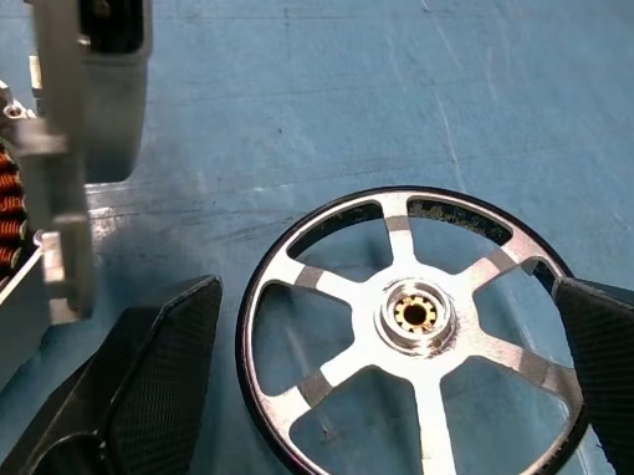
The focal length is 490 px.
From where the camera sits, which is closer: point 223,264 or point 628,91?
point 223,264

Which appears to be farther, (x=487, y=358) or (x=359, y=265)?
(x=359, y=265)

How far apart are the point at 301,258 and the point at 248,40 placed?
0.293 feet

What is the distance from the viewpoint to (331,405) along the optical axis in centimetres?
12.2

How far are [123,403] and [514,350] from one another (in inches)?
3.24

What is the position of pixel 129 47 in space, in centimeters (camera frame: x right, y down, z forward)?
(-2.9, -2.9, 7.7)

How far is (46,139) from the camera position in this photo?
0.249 feet

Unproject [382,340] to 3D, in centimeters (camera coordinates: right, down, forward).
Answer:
(1.5, 2.4, 11.2)

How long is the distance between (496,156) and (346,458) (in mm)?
125

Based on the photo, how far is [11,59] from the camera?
0.153 m

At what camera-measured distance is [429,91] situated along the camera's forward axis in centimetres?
19.4

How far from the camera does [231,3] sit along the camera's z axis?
0.192 meters

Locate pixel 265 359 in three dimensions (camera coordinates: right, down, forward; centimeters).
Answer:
(-1.3, 3.1, 12.4)

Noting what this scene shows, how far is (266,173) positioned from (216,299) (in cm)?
6.0

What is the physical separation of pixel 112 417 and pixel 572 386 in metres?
0.092

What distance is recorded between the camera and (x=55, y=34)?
6.8 centimetres

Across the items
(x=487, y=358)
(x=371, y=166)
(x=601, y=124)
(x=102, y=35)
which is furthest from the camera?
(x=601, y=124)

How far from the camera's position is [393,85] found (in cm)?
19.0

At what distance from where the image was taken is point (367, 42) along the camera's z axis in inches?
7.82

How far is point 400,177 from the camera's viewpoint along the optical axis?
0.169 meters

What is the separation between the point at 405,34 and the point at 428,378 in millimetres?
157

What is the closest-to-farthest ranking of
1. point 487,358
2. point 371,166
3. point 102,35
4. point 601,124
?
point 102,35, point 487,358, point 371,166, point 601,124
